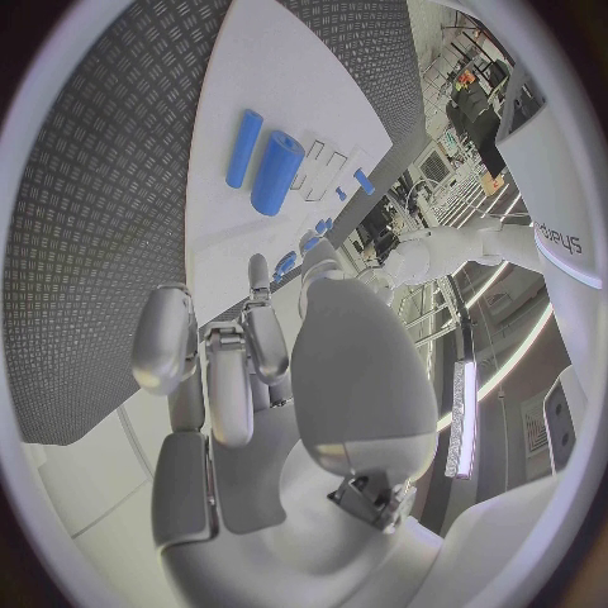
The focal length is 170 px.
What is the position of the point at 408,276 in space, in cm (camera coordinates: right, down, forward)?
(27.0, -5.3, 36.3)

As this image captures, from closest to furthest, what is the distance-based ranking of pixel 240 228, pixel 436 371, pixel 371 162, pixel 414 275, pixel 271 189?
pixel 271 189 < pixel 240 228 < pixel 371 162 < pixel 414 275 < pixel 436 371

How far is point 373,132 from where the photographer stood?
198mm

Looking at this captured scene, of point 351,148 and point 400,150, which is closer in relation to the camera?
point 351,148

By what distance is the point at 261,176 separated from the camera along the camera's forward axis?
13.1cm

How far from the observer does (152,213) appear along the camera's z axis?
0.319 feet

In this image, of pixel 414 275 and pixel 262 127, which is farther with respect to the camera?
pixel 414 275

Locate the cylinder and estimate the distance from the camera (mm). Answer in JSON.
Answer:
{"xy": [276, 172], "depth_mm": 124}

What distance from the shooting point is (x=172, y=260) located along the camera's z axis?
149 millimetres

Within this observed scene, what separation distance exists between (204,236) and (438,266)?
19.19 inches

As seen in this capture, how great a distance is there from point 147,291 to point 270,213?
0.507 feet

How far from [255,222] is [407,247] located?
35.6 cm

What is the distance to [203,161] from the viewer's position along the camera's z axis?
0.319 ft

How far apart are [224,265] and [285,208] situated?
0.355 ft

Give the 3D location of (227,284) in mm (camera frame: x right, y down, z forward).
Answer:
(-122, -27, 282)

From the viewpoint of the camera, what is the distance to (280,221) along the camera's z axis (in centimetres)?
24.6

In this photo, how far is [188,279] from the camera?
0.619 feet

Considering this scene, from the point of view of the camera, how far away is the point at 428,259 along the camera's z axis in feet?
1.114
